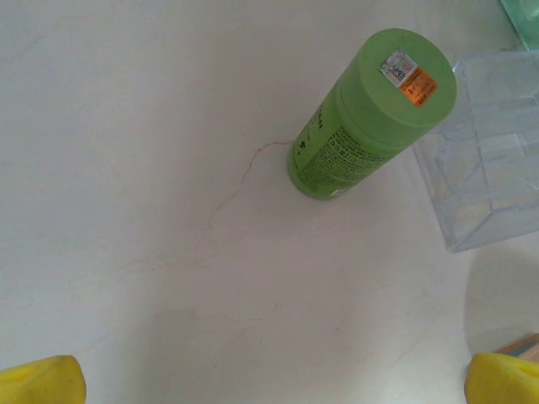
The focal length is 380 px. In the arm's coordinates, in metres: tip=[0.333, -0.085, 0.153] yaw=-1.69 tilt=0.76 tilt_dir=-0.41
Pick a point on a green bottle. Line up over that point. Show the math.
Green bottle: pixel (395, 91)
Where the gripper would land: (213, 355)
Gap right in the picture ~ 0.062 m
Gap up in the picture ~ 0.109 m
Picture right, in the arm's axes = (cos(yaw), sin(yaw)) = (cos(-1.69), sin(-1.69)) = (-0.119, -0.993)
Picture up, in the arm's axes = (-sin(yaw), cos(yaw)) = (0.993, -0.119)
Move = gap right * picture right + gap up * picture up = 0.062 * (-0.119, -0.993) + 0.109 * (0.993, -0.119) = (0.101, -0.075) m
New position = tip + move = (0.333, -0.085) + (0.101, -0.075) = (0.434, -0.160) m
Distance to move = sqrt(0.101**2 + (-0.075)**2) = 0.126 m
Already lined up (within 0.02 m)? 0.126 >= 0.02, so no
